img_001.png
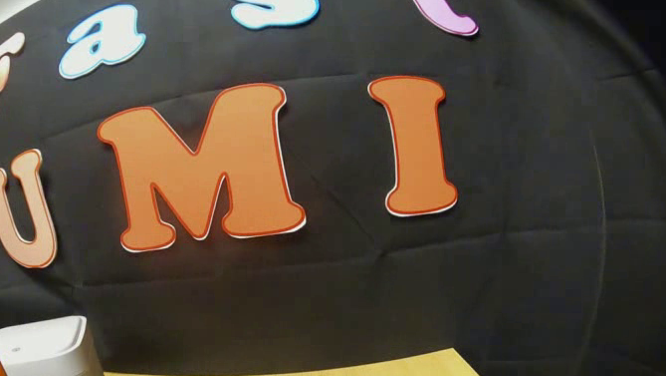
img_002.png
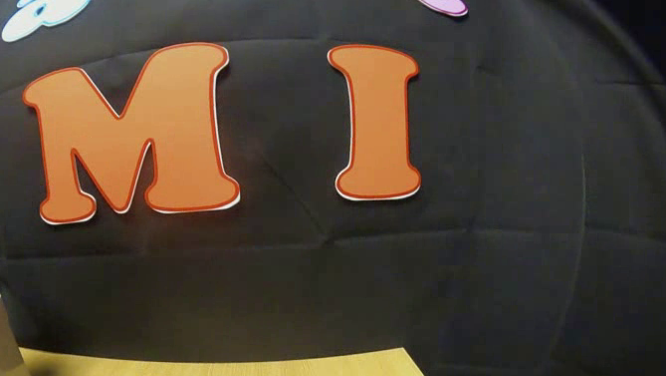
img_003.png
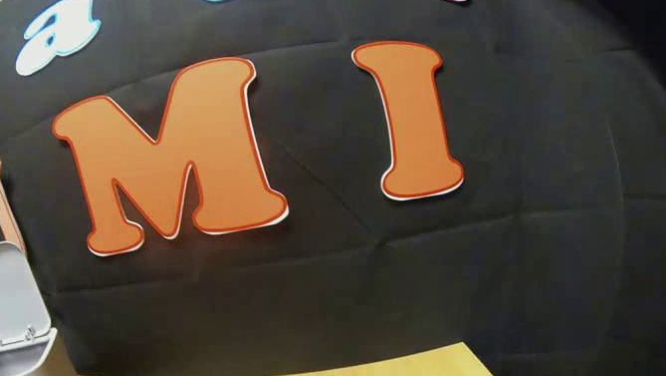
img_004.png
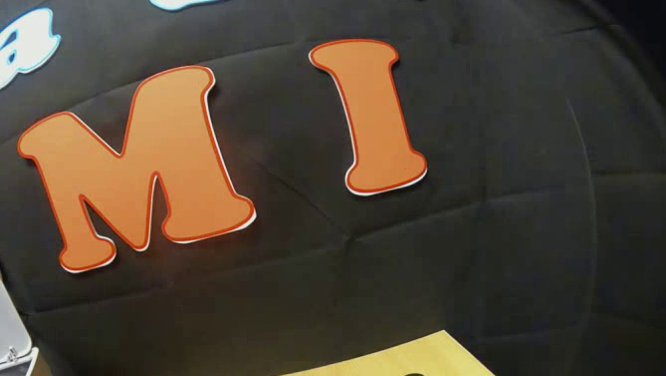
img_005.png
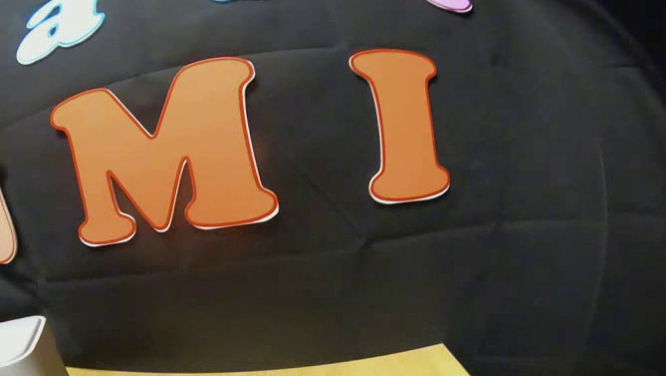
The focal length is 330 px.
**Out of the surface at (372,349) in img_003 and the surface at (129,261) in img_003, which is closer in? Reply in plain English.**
The surface at (129,261) in img_003 sits closer.

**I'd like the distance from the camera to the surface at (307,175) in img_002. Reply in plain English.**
That's 20.8 inches.

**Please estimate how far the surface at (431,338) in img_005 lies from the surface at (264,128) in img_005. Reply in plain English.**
About 23.5 inches.

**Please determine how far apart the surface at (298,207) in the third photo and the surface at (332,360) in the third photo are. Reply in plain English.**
Roughly 13.9 inches.

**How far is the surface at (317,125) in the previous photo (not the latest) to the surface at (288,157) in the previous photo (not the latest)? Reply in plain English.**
approx 3.2 inches

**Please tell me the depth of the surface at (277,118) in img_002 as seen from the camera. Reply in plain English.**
Depth: 20.0 inches.

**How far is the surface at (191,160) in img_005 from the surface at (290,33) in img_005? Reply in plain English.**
12.7 inches

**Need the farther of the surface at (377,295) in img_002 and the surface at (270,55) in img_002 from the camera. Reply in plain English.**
It would be the surface at (377,295) in img_002.

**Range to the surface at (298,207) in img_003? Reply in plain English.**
Roughly 20.4 inches from the viewpoint.

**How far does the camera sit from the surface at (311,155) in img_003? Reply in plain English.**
Around 20.4 inches.

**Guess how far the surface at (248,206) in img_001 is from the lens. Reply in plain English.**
Depth: 22.8 inches.

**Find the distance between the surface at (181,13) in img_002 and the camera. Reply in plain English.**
I'd estimate 17.7 inches.

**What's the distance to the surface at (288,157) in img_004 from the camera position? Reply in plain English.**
20.5 inches or so.

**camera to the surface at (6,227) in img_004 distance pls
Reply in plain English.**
14.3 inches.

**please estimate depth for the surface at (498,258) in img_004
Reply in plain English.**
Somewhere near 26.1 inches.

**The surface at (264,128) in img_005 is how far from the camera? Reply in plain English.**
Maybe 20.4 inches.

